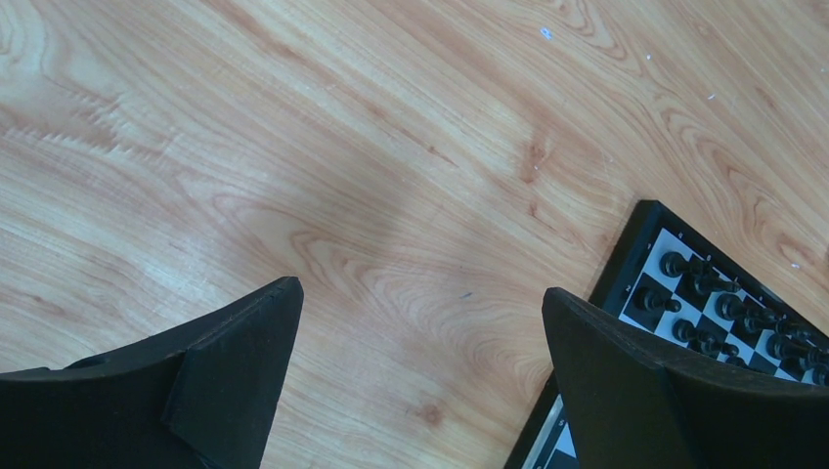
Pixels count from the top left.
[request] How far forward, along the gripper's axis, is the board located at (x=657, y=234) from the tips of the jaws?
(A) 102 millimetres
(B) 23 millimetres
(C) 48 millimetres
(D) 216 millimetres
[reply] (A) 102 millimetres
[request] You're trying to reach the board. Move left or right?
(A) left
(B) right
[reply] (B) right
